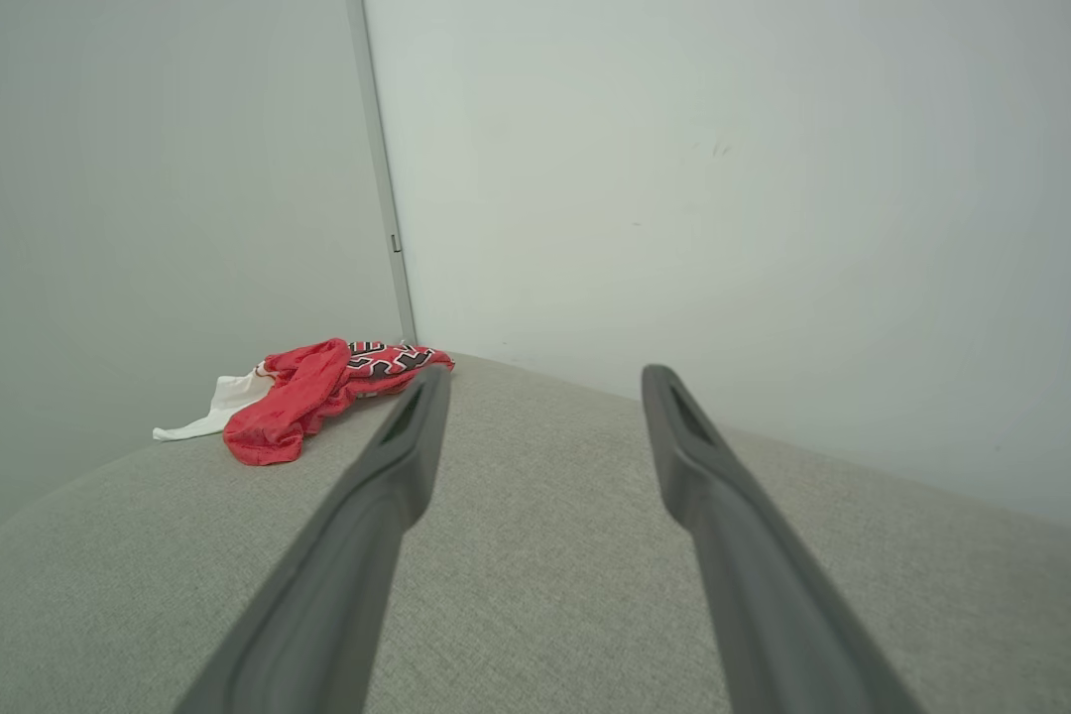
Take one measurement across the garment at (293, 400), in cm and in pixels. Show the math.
True size ≈ 18.6 cm
Opposite edges: (224, 441), (390, 345)
Size in the image = sqrt((390 - 224)^2 + (441 - 345)^2) = 192 px
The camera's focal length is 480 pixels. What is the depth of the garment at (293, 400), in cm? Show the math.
Distance from the camera = focal length * true size / size in the image = 480 * 18.6 / 192 = 46.5 cm
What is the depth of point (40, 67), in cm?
55.6
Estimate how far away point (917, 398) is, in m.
0.500
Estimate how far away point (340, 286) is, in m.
0.926
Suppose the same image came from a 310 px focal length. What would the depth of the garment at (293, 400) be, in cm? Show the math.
Distance from the camera = focal length * true size / size in the image = 310 * 18.6 / 192 = 30.0 cm
